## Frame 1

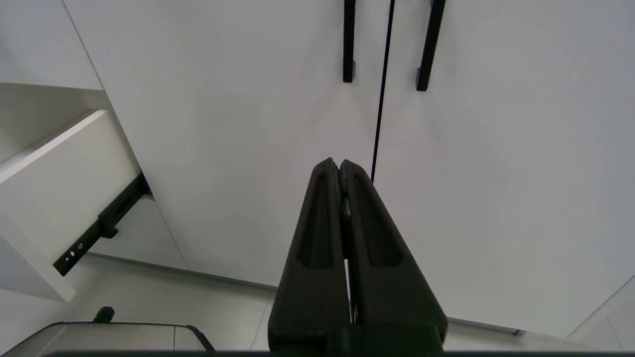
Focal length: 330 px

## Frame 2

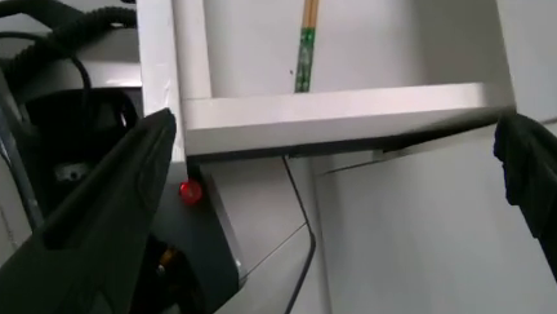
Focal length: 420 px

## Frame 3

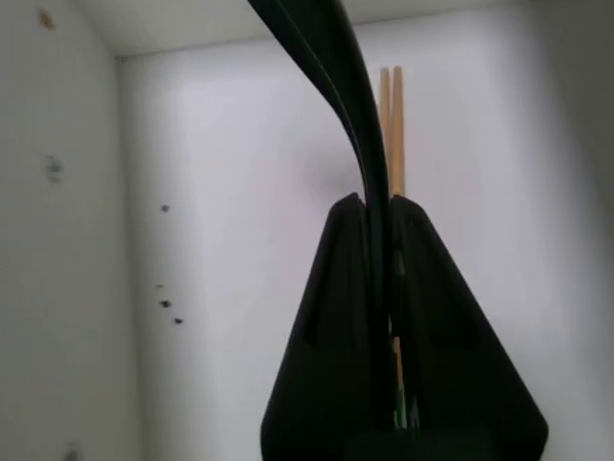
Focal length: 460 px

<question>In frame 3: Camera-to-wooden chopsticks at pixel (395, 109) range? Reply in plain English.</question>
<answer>Looks like 22.3 cm.</answer>
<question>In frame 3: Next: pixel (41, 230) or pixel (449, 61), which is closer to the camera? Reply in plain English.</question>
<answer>Pixel (41, 230) sits closer.</answer>
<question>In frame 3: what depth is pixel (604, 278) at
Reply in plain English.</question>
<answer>19.5 cm.</answer>
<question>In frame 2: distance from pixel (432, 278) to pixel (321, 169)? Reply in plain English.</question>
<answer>My estimate is 30.9 cm.</answer>
